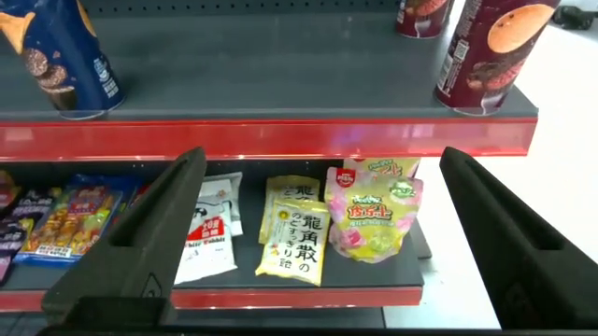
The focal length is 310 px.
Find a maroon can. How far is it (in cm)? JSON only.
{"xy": [501, 24], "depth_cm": 23.8}
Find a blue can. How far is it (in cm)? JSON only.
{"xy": [47, 27], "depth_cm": 23.7}
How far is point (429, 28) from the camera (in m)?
0.415
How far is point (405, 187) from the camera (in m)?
0.540
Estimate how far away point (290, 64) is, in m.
0.375
